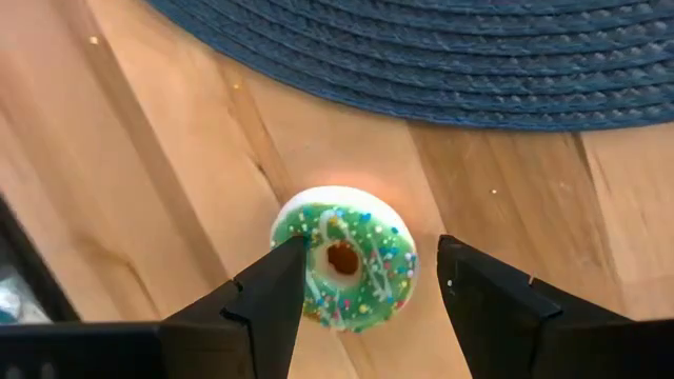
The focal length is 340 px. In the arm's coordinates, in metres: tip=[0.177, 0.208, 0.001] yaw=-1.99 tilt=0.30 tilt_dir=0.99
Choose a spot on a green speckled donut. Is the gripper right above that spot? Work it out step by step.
Green speckled donut: pixel (347, 257)
Spot straight below the gripper: (376, 248)
Gap right in the image ≈ -0.009 m
Gap up in the image ≈ -0.003 m
Image right, in the arm's axes = (cos(yaw), sin(yaw)) = (cos(-1.99), sin(-1.99)) = (-0.407, -0.913)
Image up, in the arm's axes = (-sin(yaw), cos(yaw)) = (0.913, -0.407)
Move = gap right · image right + gap up · image up = -0.009 · (-0.407, -0.913) + (-0.003) · (0.913, -0.407) = (0.001, 0.009) m
Target = tip + move = (0.177, 0.208) + (0.001, 0.009) = (0.178, 0.217) m
Distance to move = √(0.001² + 0.009²) = 0.009 m
Lined up (within 0.02 m)? 0.009 < 0.02, so yes
